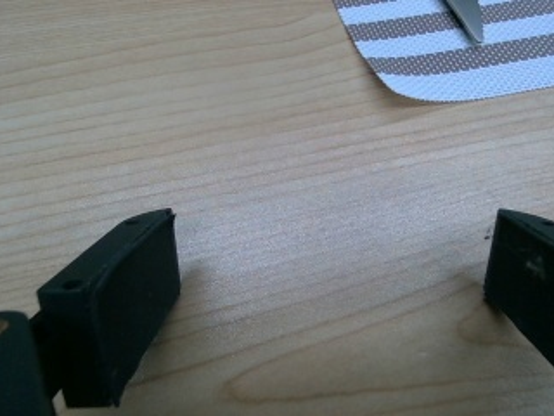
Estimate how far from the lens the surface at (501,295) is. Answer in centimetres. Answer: It's about 8.4 centimetres away.
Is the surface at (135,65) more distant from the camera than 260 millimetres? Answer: No.
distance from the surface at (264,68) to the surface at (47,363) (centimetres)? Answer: The distance is about 11.4 centimetres.
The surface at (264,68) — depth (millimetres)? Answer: Roughly 139 millimetres from the viewpoint.
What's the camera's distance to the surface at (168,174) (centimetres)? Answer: Roughly 11.9 centimetres from the viewpoint.
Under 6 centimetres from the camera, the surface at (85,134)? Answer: No.
